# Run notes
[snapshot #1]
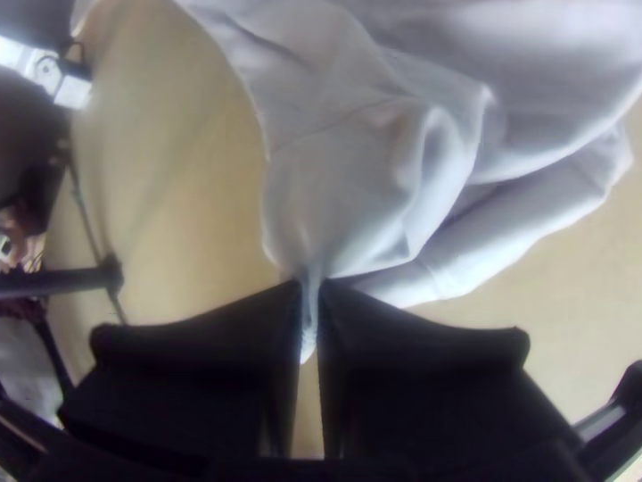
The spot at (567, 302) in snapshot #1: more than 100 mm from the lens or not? Yes.
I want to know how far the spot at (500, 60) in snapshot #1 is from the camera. 160 mm.
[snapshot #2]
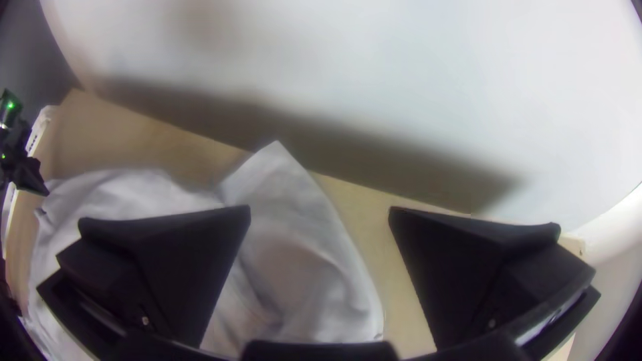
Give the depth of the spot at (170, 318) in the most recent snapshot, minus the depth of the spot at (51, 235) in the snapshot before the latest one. -395 mm.
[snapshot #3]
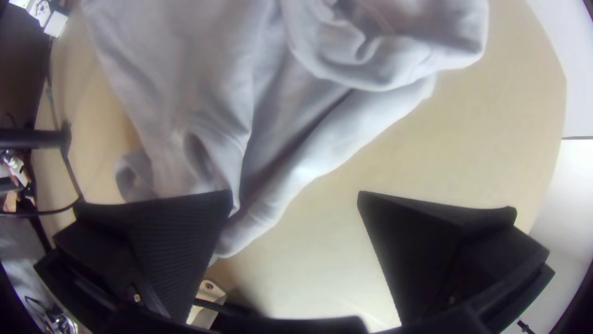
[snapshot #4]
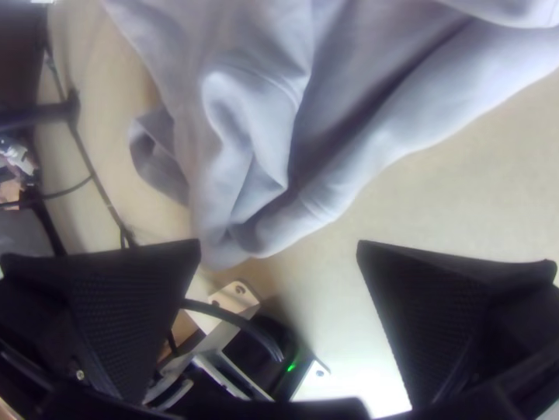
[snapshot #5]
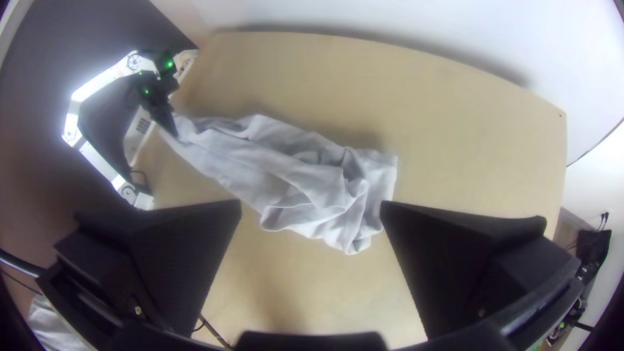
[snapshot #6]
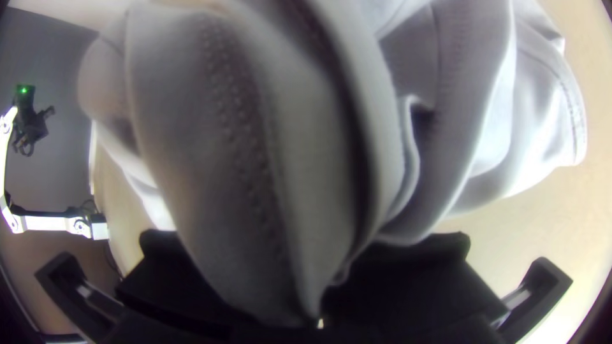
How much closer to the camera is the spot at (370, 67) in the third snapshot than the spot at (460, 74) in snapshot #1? 55 mm.
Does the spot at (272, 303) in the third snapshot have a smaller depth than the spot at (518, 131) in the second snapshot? Yes.
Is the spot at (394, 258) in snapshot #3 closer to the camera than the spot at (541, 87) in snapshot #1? Yes.
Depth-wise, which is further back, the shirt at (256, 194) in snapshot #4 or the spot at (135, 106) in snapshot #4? The spot at (135, 106) in snapshot #4.
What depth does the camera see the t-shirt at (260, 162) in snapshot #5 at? 410 mm.
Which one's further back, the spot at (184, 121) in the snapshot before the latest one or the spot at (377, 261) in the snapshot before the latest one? The spot at (184, 121) in the snapshot before the latest one.
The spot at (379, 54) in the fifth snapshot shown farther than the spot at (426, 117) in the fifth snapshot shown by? 90 mm.
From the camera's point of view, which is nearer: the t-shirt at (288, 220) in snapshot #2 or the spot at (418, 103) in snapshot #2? The t-shirt at (288, 220) in snapshot #2.
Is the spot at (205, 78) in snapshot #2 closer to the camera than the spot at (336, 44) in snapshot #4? No.
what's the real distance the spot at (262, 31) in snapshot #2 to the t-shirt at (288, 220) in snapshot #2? 201 mm.
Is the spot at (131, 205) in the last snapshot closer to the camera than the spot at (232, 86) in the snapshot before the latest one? Yes.
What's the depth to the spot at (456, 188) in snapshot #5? 295 mm.
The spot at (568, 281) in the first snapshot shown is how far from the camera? 152 mm.
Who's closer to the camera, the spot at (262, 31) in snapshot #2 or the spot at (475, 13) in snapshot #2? The spot at (475, 13) in snapshot #2.
